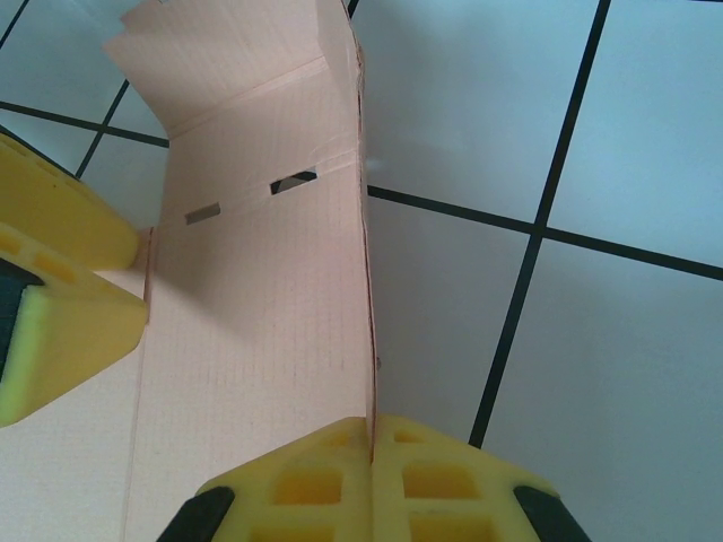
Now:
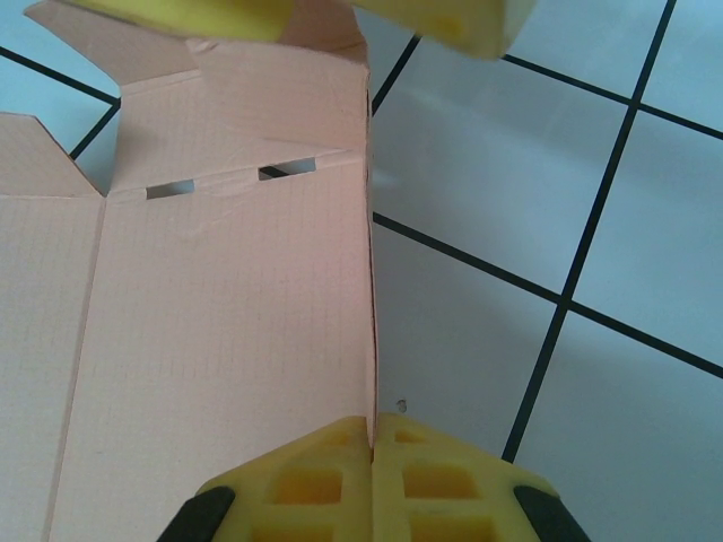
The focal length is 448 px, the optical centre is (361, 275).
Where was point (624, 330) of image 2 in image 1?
[610, 249]
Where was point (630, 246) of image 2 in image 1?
[612, 154]
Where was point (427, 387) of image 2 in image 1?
[397, 343]
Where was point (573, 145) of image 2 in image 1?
[536, 55]
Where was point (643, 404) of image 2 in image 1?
[638, 328]
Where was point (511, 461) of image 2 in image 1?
[489, 407]
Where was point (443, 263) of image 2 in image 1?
[403, 215]
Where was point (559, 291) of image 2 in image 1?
[532, 220]
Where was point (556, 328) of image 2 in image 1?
[530, 261]
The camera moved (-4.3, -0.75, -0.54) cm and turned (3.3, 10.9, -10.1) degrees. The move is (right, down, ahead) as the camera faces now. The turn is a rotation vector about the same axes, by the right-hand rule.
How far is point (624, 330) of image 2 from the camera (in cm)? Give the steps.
Match in image 1: (610, 249)
Lens distortion: small
With the camera's turn undone = (610, 249) rotated by (-3.3, -10.9, 10.1) degrees = (507, 309)
Shift in x = 507 - 624 = -117 px
Pixels from centre = 507 - 361 = 146 px
Depth = (focal length × move right - pixels from centre × move ahead) / shift = (448 × (-4.3) - 146 × (-0.54)) / (-117) = (-1926.4 - (-78.84)) / (-117) = -1847.56 / (-117) = 15.8 cm
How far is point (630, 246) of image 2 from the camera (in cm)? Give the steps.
Match in image 1: (612, 154)
Lens distortion: small
With the camera's turn undone = (612, 154) rotated by (-3.3, -10.9, 10.1) degrees = (521, 224)
Shift in x = 521 - 630 = -109 px
Pixels from centre = 521 - 361 = 160 px
Depth = (focal length × move right - pixels from centre × move ahead) / shift = (448 × (-4.3) - 160 × (-0.54)) / (-109) = (-1926.4 - (-86.4)) / (-109) = -1840 / (-109) = 16.9 cm
